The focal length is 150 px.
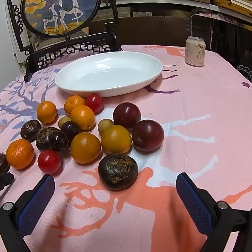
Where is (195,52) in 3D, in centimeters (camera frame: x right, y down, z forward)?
(21.0, -21.9, 36.4)

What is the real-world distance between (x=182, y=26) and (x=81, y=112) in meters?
1.139

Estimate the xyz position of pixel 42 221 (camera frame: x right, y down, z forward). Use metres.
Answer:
(-0.086, 0.099, 0.111)

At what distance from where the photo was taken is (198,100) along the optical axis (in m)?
0.248

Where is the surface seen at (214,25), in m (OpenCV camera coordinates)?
(1.810, -2.025, 2.004)

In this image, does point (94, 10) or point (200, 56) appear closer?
point (200, 56)

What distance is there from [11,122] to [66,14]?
1.409 feet

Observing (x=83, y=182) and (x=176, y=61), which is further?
(x=176, y=61)

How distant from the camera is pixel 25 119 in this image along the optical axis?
9.96 inches

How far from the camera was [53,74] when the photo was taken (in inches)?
16.65

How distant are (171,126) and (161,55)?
37.1 cm

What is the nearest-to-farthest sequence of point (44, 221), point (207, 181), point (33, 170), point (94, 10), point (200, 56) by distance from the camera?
point (44, 221) < point (207, 181) < point (33, 170) < point (200, 56) < point (94, 10)

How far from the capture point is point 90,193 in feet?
0.458

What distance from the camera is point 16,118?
0.862 ft

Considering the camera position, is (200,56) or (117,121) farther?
(200,56)

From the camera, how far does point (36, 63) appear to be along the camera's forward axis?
0.482 meters

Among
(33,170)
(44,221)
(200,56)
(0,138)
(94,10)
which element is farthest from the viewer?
(94,10)

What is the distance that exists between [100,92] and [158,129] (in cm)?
12.4

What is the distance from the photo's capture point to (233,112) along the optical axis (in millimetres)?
215

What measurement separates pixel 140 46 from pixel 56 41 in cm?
104.2

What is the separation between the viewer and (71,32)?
0.445m

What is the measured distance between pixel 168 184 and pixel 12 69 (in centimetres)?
157.6

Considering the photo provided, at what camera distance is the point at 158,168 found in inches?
6.25
